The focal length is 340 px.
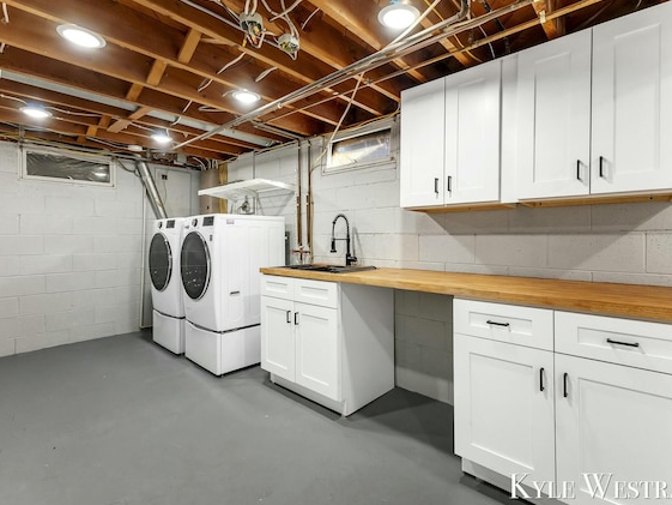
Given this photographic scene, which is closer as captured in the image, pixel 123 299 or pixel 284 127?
pixel 284 127

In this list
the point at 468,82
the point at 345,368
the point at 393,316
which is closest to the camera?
the point at 468,82

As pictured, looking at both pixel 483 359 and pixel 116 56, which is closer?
pixel 483 359

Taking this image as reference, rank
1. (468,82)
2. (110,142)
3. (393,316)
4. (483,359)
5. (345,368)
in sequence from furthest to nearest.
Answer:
(110,142) > (393,316) > (345,368) > (468,82) > (483,359)

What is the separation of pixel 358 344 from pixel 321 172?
1814 millimetres

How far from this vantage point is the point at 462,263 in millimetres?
2452

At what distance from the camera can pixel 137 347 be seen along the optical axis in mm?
4068

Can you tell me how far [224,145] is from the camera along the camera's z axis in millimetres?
4148

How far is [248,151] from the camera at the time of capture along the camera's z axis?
14.2ft

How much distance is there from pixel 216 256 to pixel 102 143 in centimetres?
227

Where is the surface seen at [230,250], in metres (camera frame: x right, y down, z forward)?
(-0.98, -0.02, 3.21)

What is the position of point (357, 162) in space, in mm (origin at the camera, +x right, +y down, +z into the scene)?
(204, -827, 3105)

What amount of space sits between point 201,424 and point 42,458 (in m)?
0.85

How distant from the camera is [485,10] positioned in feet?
5.45

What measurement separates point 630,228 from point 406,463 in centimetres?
181

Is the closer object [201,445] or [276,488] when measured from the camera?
[276,488]

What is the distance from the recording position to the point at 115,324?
4555 mm

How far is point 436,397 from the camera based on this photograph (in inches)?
103

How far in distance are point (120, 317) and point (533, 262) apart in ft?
15.9

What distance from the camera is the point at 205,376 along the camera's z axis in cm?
321

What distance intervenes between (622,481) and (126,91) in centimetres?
376

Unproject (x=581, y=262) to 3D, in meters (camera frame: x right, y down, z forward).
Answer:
(1.46, 0.06, 1.94)

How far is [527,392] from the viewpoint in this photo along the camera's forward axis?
4.95 feet
